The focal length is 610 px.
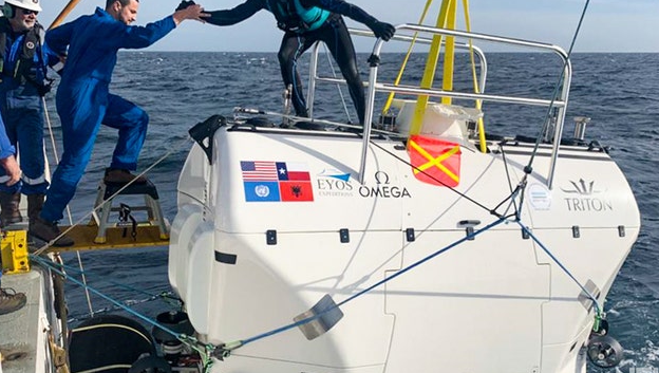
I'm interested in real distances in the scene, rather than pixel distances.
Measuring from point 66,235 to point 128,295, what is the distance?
3763mm

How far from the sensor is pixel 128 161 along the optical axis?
520 cm

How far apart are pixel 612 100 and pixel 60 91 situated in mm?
23653

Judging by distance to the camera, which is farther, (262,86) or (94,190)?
(262,86)

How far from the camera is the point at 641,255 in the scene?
9.51 m

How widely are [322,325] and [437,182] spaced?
4.06 ft

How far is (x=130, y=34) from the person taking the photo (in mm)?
4572

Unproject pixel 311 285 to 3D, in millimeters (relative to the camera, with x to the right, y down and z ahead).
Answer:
(-110, 593, 3687)

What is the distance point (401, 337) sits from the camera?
394 centimetres

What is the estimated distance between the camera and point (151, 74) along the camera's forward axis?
4427cm

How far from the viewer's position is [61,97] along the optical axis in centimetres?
467

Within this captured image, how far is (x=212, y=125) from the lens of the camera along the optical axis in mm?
4062

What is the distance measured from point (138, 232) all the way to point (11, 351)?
2.15 metres

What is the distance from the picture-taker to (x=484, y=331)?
414cm

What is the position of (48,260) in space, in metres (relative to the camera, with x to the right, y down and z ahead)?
(-2.01, 0.53, 4.44)

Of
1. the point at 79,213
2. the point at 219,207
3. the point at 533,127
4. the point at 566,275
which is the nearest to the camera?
the point at 219,207

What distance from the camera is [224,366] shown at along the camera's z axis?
153 inches

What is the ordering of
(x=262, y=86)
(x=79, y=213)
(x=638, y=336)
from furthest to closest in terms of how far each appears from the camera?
(x=262, y=86), (x=79, y=213), (x=638, y=336)

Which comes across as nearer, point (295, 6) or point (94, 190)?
point (295, 6)

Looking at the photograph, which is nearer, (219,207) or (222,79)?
(219,207)

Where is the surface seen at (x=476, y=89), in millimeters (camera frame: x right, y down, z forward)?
(1250, -824, 5178)

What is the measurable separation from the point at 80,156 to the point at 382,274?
2.52 m

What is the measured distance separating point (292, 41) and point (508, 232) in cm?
249
